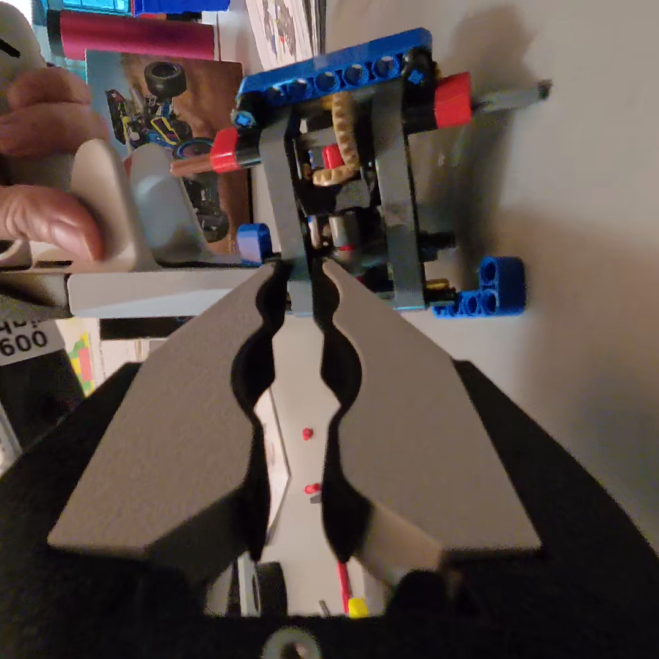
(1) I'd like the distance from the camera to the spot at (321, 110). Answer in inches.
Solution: about 5.4 inches
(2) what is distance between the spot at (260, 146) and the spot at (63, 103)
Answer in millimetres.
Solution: about 100 millimetres
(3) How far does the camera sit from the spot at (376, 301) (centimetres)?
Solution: about 11.5 centimetres
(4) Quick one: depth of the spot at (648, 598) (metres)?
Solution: about 0.063 metres
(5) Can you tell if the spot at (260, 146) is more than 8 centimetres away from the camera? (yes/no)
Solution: yes
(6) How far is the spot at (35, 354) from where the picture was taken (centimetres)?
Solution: about 24.3 centimetres
